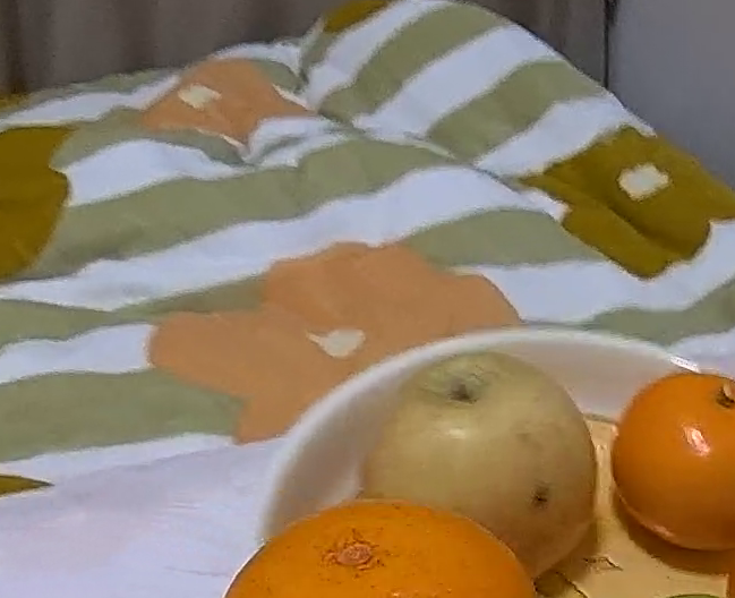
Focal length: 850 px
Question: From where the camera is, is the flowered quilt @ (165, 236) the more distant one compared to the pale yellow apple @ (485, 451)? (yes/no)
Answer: yes

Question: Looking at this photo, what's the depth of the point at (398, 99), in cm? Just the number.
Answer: 100.7

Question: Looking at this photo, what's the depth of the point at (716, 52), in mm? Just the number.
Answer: 1090

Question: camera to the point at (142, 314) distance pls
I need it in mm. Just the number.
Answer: 687

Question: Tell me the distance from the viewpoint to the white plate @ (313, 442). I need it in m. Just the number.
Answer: 0.268

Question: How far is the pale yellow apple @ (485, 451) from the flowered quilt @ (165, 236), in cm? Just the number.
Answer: 57.9

